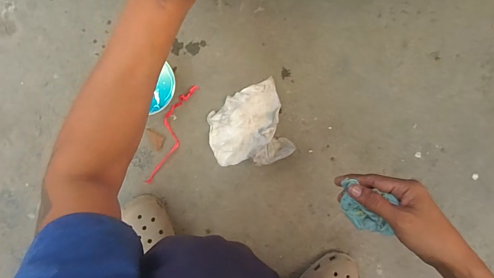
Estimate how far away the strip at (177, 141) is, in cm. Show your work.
Edge pixels: (197, 86), (145, 182)
True size ≈ 21.8 cm
Apparent size = √((197 − 145)² + (182 − 86)²) = 109 px
Focal length ≈ 310 px
Depth = focal length × true size / apparent size = 310 × 21.8 / 109 = 62.0 cm
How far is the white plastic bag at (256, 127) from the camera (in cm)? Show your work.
Edge pixels: (243, 88), (268, 164)
True size ≈ 16.0 cm
Apparent size = √((268 − 243)² + (164 − 88)²) = 80 px
Depth = focal length × true size / apparent size = 310 × 16.0 / 80 = 62.0 cm
